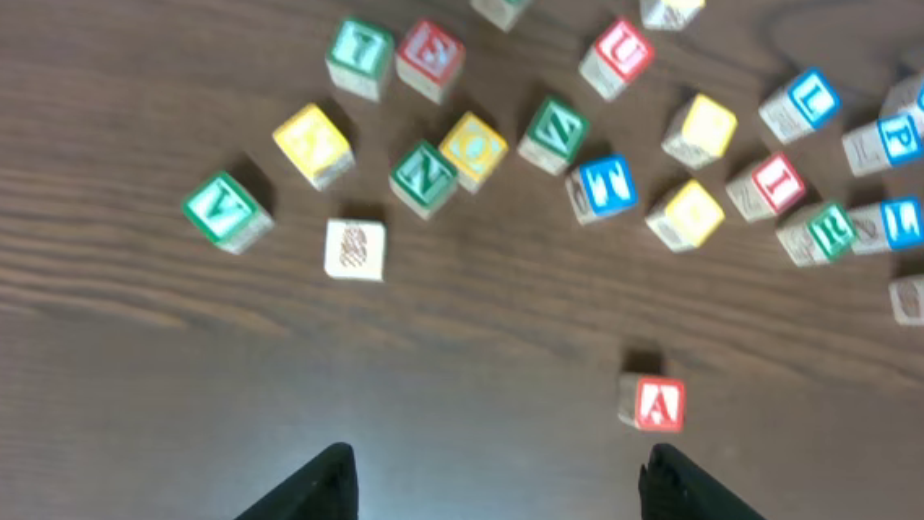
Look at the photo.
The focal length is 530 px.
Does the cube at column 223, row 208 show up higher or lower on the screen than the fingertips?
higher
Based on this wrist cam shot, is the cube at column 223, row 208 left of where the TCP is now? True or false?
true
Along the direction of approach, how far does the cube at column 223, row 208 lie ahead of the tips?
20.1 centimeters
